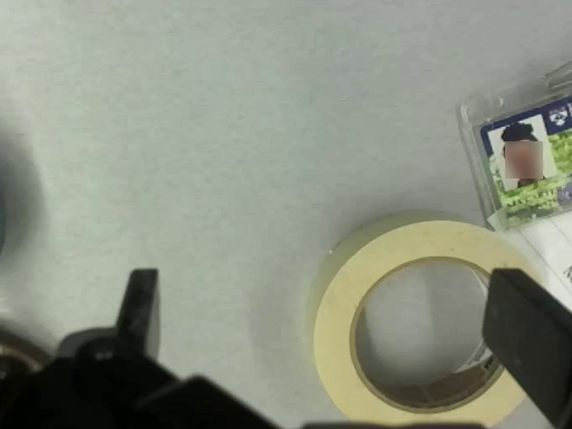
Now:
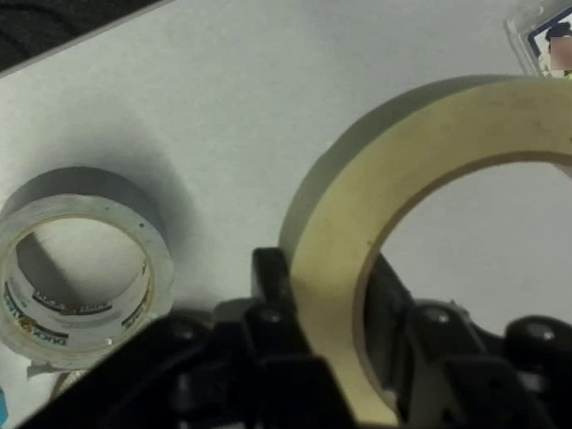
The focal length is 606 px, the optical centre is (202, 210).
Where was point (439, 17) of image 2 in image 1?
[380, 75]
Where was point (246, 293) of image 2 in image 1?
[83, 335]
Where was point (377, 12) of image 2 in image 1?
[309, 48]
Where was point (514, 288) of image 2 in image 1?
out of view
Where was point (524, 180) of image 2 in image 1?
[447, 303]
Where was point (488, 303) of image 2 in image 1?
out of view
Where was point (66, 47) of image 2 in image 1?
out of view
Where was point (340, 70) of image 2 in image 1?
[253, 102]
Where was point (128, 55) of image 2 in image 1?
[15, 9]
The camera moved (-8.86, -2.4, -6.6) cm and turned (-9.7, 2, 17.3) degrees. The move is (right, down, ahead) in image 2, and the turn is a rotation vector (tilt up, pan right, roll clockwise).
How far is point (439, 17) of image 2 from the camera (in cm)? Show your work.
In image 1: (380, 75)
Lens distortion: small
Without the rotation = (380, 75) rotated by (9.7, -2, -17.3) degrees = (301, -82)
Parallax in x = 301 - 439 = -138 px
Pixels from centre = 301 - 202 = 99 px
Depth = (focal length * move right - pixels from centre * move ahead) / parallax = (606 * (-8.86) - 99 * (-6.6)) / (-138) = (-5369.16 - (-653.4)) / (-138) = -4715.76 / (-138) = 34.2 cm
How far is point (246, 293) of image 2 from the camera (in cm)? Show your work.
In image 1: (83, 335)
Lens distortion: small
Without the rotation = (83, 335) rotated by (9.7, -2, -17.3) degrees = (91, 265)
Parallax in x = 91 - 246 = -155 px
Pixels from centre = 91 - 202 = -111 px
Depth = (focal length * move right - pixels from centre * move ahead) / parallax = (606 * (-8.86) - (-111) * (-6.6)) / (-155) = (-5369.16 - 732.6) / (-155) = -6101.76 / (-155) = 39.4 cm
